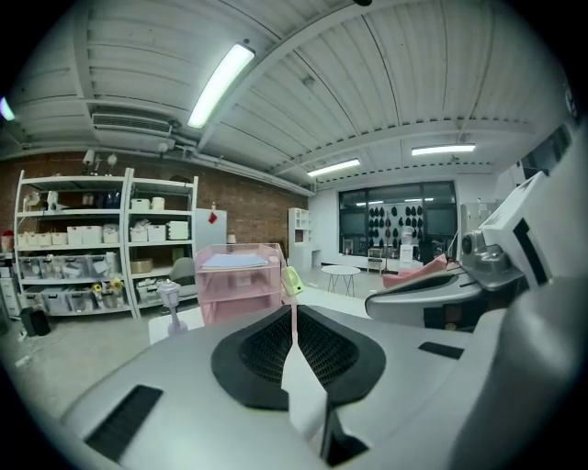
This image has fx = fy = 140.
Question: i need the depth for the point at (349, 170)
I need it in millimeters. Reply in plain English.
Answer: The range from the camera to the point at (349, 170) is 3430mm.

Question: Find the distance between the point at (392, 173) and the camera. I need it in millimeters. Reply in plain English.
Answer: The point at (392, 173) is at a depth of 3108mm.

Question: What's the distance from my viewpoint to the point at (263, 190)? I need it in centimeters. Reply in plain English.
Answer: The range from the camera to the point at (263, 190) is 346.7cm.

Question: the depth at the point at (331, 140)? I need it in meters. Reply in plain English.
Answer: The point at (331, 140) appears at a camera distance of 2.260m.

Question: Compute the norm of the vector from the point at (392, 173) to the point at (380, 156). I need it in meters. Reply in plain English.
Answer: The distance separating the point at (392, 173) and the point at (380, 156) is roughly 0.928m.

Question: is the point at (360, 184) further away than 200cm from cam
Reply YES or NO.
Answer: YES.

